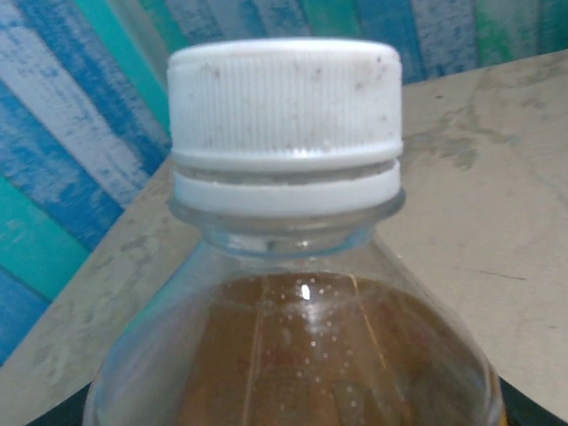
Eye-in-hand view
Tell me: the spot at (533, 28) or the spot at (407, 181), which is nearer the camera? Tell me briefly.
The spot at (407, 181) sits closer.

Camera distance of the spot at (414, 312) (mm)? Tell me briefly.
It's about 66 millimeters away.

how far between the spot at (407, 181) and the spot at (474, 21)
(Unit: mm) Tell me briefly.
roughly 310 millimeters

Does the spot at (392, 9) lie beyond 1000 millimeters of the camera?
No.

how far away is the spot at (489, 108) from the camera in this shot
(Unit: mm) Tell me briefly.
Depth: 453 millimeters.

The spot at (480, 99) — depth (mm)? Tell me briefly.
About 473 millimeters.

What's the z-distance of the spot at (474, 21) from the camera (mm)? Tell me briefly.
540 millimeters from the camera.

